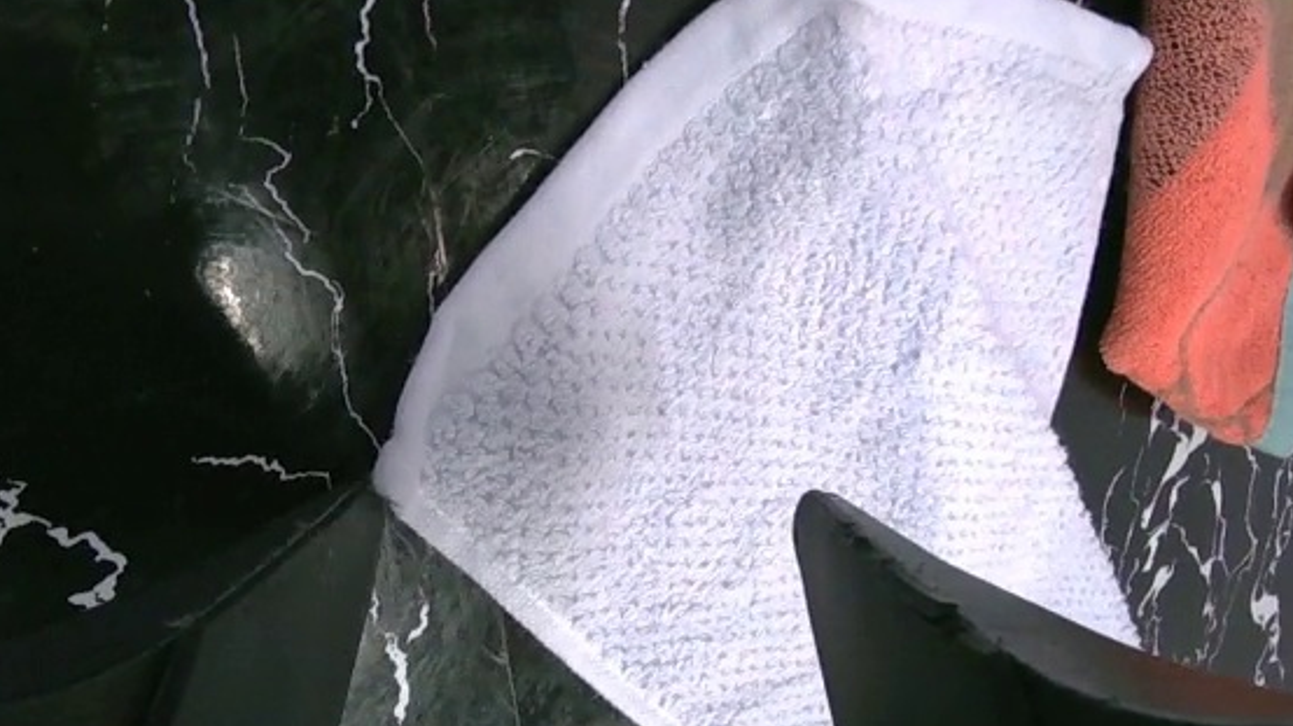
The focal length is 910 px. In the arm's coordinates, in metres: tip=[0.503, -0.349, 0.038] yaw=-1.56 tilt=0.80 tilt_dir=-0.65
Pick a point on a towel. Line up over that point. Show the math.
Towel: pixel (801, 271)
Spot straight below the gripper: (537, 476)
Offset right in the picture ~ 0.059 m
Offset up in the picture ~ 0.032 m
Picture right, in the arm's axes = (cos(yaw), sin(yaw)) = (cos(-1.56), sin(-1.56)) = (0.011, -1.000)
Picture up, in the arm's axes = (-sin(yaw), cos(yaw)) = (1.000, 0.011)
Move = offset right * picture right + offset up * picture up = 0.059 * (0.011, -1.000) + 0.032 * (1.000, 0.011) = (0.033, -0.059) m
Goal = tip + move = (0.503, -0.349) + (0.033, -0.059) = (0.536, -0.408) m
Length of the move = sqrt(0.033**2 + (-0.059)**2) = 0.068 m
Lined up to begin with (within 0.02 m)? 0.068 >= 0.02, so no
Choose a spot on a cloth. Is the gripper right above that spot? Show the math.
Cloth: pixel (1235, 103)
Spot straight below the gripper: (537, 476)
Offset right in the picture ~ 0.181 m
Offset up in the picture ~ 0.069 m
Picture right, in the arm's axes = (cos(yaw), sin(yaw)) = (cos(-1.56), sin(-1.56)) = (0.011, -1.000)
Picture up, in the arm's axes = (-sin(yaw), cos(yaw)) = (1.000, 0.011)
Move = offset right * picture right + offset up * picture up = 0.181 * (0.011, -1.000) + 0.069 * (1.000, 0.011) = (0.071, -0.180) m
Goal = tip + move = (0.503, -0.349) + (0.071, -0.180) = (0.574, -0.529) m
Length of the move = sqrt(0.071**2 + (-0.180)**2) = 0.193 m
Lined up (within 0.02 m)? 0.193 >= 0.02, so no
